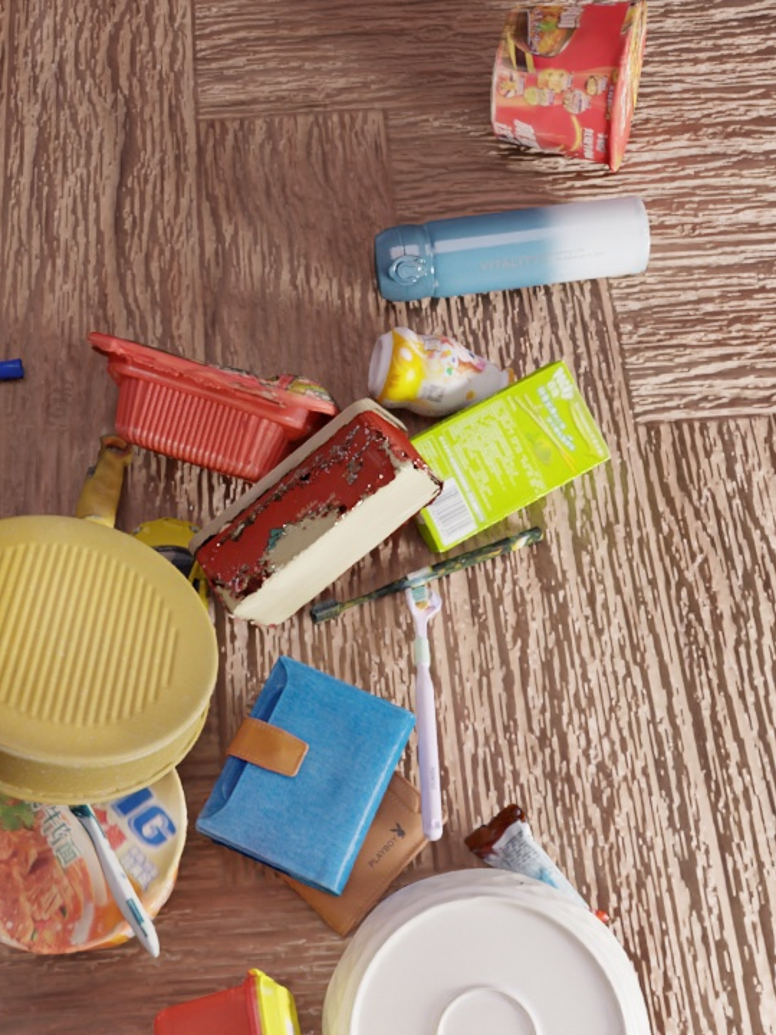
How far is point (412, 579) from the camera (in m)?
0.965
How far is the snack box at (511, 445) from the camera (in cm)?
98.8
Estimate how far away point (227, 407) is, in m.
0.921
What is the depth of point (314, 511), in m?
0.878
